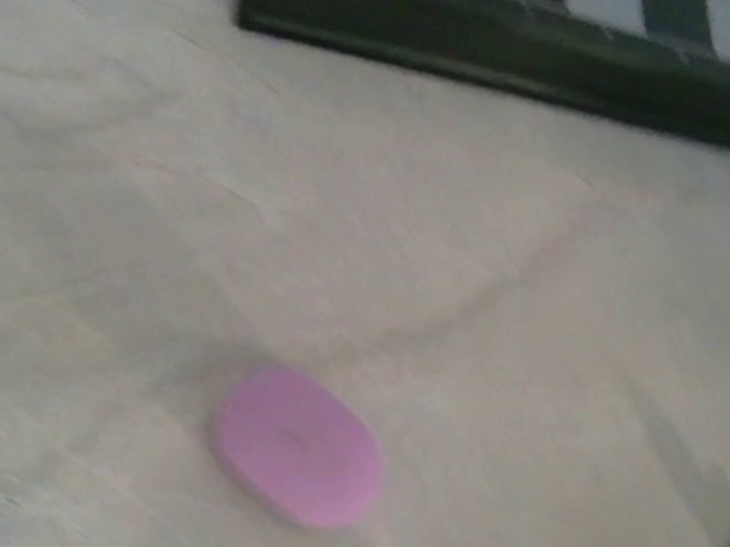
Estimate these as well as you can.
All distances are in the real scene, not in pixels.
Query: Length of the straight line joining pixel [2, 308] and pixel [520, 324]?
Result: 201 mm
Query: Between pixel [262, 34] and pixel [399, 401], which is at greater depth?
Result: pixel [262, 34]
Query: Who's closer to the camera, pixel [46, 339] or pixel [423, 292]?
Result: pixel [46, 339]
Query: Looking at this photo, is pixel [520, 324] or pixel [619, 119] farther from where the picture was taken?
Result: pixel [619, 119]
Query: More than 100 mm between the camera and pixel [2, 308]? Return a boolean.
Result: true
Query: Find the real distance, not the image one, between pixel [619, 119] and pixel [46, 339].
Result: 285 mm
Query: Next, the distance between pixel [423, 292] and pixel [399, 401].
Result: 48 mm
